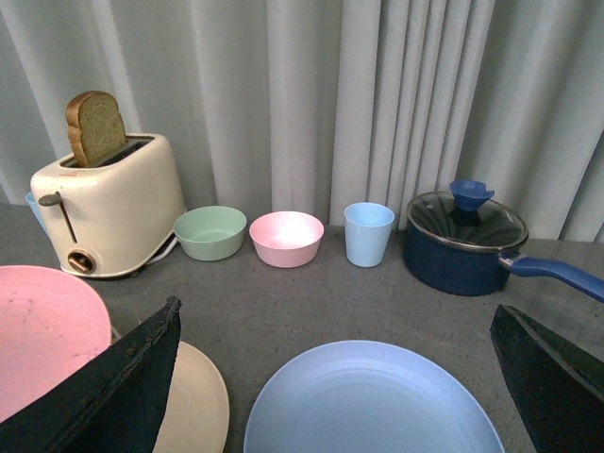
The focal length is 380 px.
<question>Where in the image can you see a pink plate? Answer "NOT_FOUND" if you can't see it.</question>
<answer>(43,330)</answer>
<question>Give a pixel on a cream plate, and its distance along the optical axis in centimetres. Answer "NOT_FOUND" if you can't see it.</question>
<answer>(194,405), 37 cm</answer>
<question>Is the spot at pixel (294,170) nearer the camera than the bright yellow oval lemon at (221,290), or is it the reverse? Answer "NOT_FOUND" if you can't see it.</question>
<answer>NOT_FOUND</answer>
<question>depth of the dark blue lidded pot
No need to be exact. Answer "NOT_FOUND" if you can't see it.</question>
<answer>49 cm</answer>
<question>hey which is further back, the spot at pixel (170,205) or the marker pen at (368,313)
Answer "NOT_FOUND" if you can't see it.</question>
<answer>NOT_FOUND</answer>
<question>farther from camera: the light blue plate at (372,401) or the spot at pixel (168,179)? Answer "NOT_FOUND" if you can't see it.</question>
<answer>The spot at pixel (168,179)</answer>
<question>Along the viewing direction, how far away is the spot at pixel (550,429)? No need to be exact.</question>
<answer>8 cm</answer>
